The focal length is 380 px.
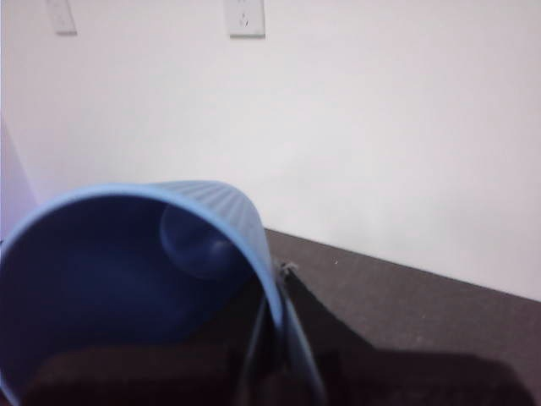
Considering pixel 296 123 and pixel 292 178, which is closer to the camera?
pixel 296 123

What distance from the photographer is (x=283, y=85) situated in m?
0.769

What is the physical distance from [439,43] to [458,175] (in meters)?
0.241

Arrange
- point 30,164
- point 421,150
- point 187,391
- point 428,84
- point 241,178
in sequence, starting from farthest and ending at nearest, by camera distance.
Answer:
1. point 30,164
2. point 241,178
3. point 421,150
4. point 428,84
5. point 187,391

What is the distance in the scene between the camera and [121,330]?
0.150 metres

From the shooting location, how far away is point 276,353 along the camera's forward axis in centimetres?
10.7

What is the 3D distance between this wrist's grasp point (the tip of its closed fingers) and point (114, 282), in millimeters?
74

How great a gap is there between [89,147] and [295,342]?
3.852 feet

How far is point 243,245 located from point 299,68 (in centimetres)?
68.9

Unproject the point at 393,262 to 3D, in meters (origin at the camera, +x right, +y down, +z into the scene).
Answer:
(0.263, 0.138, 0.864)

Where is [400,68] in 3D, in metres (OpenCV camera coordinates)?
(0.212, -0.231, 0.661)

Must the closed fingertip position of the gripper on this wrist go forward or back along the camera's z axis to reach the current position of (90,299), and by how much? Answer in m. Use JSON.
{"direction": "forward", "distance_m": 0.019}

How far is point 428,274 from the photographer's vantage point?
2.725 ft

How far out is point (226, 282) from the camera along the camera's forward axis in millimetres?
199

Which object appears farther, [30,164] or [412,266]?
[30,164]

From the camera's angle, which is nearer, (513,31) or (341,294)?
(513,31)

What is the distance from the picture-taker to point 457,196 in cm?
73.4

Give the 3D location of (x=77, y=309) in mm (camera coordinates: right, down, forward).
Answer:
(-71, 38, 136)

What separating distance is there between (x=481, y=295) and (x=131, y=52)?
3.014ft

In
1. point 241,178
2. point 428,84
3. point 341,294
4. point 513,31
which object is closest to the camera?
point 513,31

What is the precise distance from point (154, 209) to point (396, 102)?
616mm

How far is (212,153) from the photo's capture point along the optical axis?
3.089 ft

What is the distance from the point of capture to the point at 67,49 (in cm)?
95.1

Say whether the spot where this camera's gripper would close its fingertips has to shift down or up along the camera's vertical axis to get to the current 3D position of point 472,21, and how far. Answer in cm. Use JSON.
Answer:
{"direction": "up", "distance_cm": 30.3}

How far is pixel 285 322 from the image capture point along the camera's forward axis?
0.339 feet

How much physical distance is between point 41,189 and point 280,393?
1.508m

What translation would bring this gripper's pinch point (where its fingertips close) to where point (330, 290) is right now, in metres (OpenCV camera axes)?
(0.111, 0.156, 0.673)
